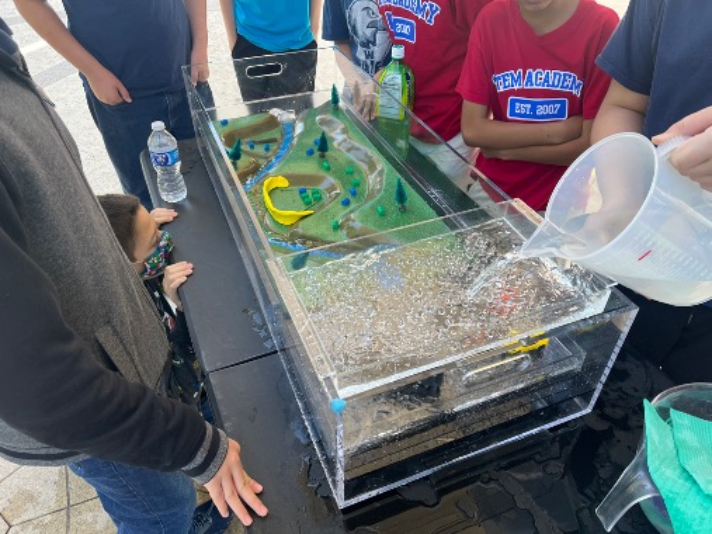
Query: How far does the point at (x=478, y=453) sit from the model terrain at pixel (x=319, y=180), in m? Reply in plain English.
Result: It comes to 0.76 m.
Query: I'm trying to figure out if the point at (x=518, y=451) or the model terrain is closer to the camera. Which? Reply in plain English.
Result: The closer one is the point at (x=518, y=451).
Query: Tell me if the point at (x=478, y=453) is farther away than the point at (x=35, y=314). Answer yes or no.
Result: Yes.
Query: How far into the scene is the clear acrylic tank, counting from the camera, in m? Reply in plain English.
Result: It's 1.25 m away.
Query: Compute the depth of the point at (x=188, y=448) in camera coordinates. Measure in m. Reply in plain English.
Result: It's about 1.18 m away.
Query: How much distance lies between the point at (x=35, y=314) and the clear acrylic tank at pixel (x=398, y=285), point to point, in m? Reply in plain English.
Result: approx 0.56 m
